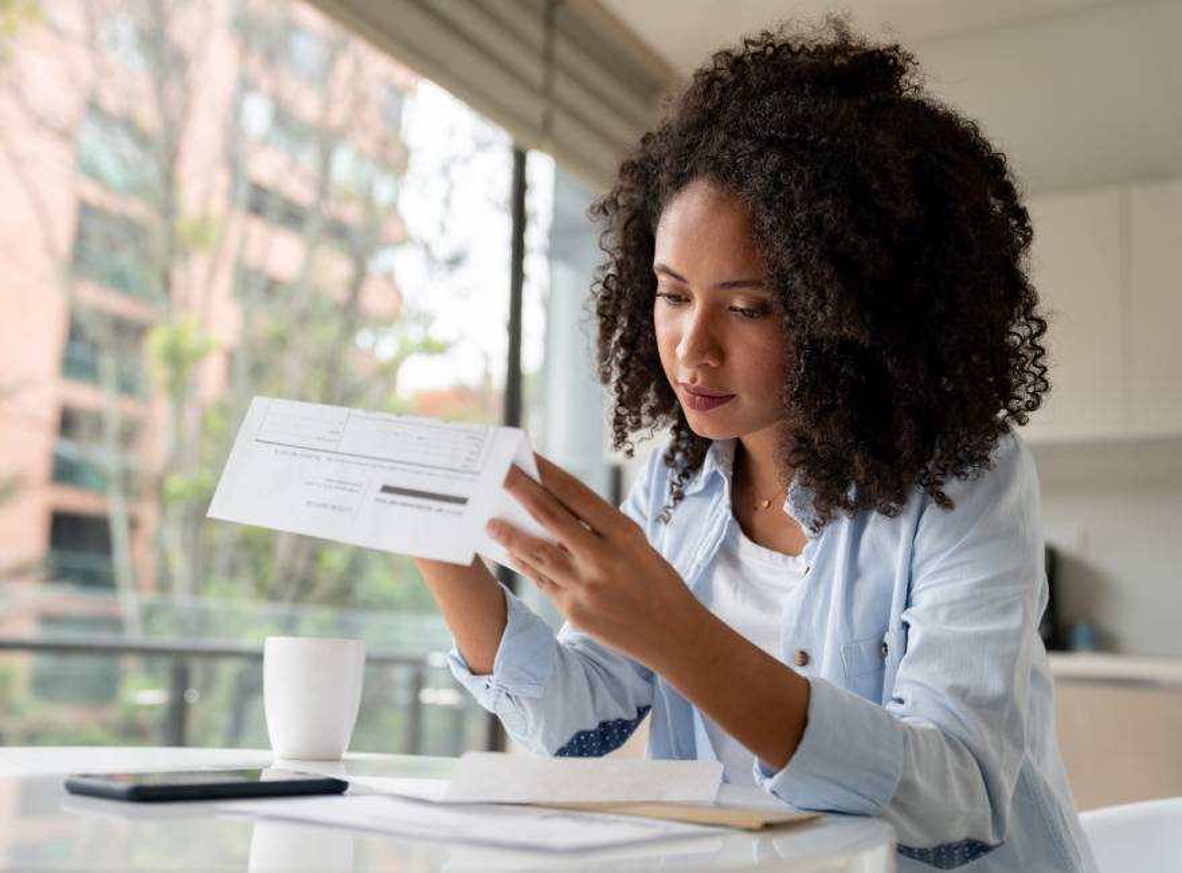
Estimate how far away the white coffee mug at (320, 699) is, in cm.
123.1
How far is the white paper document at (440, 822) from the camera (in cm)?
80.5
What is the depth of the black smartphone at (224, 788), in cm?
89.1
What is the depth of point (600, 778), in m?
0.968
